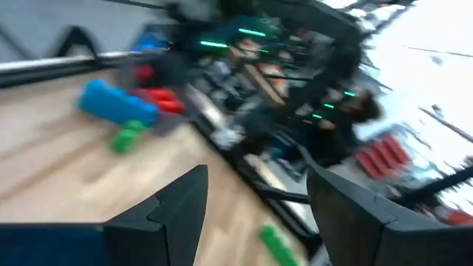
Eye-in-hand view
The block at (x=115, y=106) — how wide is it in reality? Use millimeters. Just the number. 60
